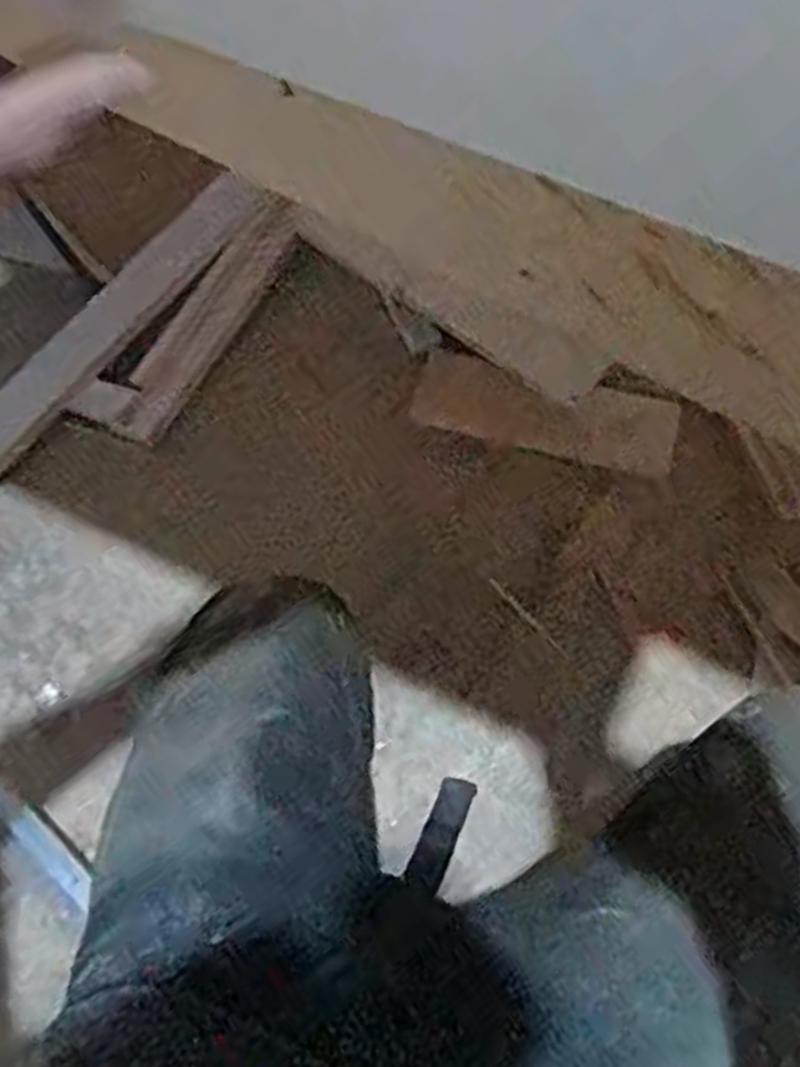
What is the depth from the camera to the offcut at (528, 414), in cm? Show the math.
Edge pixels: (414, 387), (676, 446)
Actual size across the view ≈ 30.7 cm
Size in pixels = √((676 − 414)² + (446 − 387)²) = 269 px
Focal length ≈ 900 px
Distance = focal length × actual size ÷ size in pixels = 900 × 30.7 ÷ 269 = 102.7 cm
